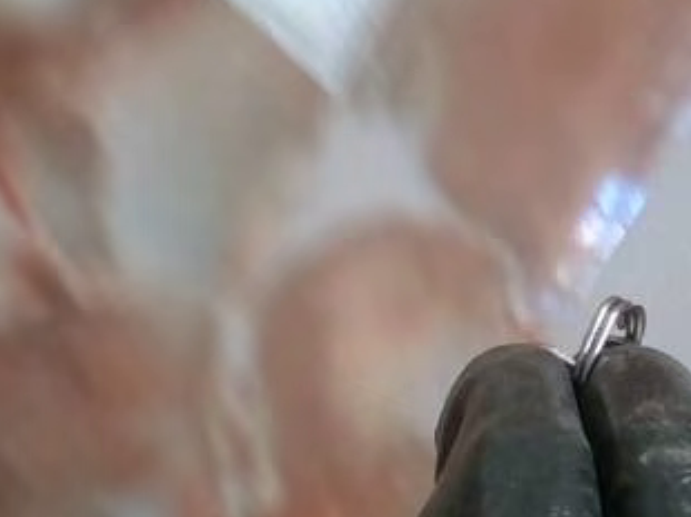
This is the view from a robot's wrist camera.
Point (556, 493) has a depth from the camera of 6.1 cm.
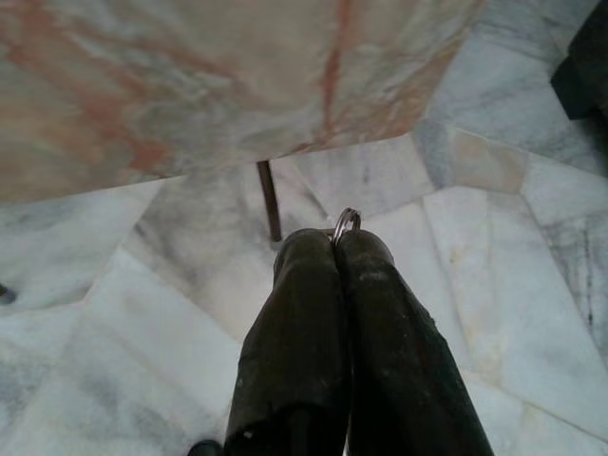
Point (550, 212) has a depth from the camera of 86.2 cm.
